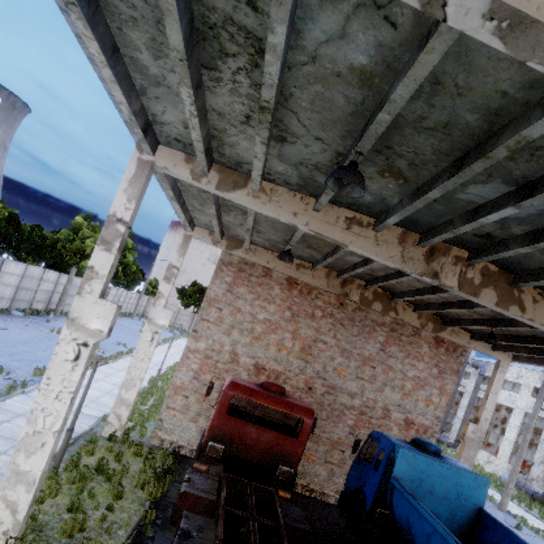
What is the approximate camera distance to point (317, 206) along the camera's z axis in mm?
8155

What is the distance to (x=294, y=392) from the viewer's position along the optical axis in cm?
1561

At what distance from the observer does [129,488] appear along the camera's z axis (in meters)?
11.1

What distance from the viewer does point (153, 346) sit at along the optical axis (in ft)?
48.1

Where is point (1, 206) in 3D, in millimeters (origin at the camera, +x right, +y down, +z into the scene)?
(-20451, -4684, 33680)

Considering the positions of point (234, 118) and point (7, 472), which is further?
point (7, 472)

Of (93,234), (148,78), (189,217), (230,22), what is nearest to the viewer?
(230,22)

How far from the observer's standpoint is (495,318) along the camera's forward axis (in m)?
12.5

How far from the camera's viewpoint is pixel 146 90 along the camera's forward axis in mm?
6466

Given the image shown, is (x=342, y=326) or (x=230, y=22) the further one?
(x=342, y=326)

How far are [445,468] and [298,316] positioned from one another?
746 cm

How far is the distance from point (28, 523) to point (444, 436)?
49400 millimetres

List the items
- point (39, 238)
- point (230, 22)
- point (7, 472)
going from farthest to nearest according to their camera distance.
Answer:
point (39, 238)
point (7, 472)
point (230, 22)

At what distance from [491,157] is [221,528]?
7.38 metres

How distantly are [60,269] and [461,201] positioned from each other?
146 ft

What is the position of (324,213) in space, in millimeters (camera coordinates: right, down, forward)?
(1061, -1114, 8476)

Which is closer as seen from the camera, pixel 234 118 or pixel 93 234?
pixel 234 118

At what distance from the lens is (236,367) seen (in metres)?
15.5

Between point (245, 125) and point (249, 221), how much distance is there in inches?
177

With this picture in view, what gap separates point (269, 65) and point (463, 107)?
2.05 meters

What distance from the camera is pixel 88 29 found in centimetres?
488

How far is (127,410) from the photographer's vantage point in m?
14.3

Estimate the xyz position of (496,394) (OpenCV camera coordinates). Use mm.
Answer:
(8818, 4837, 15483)
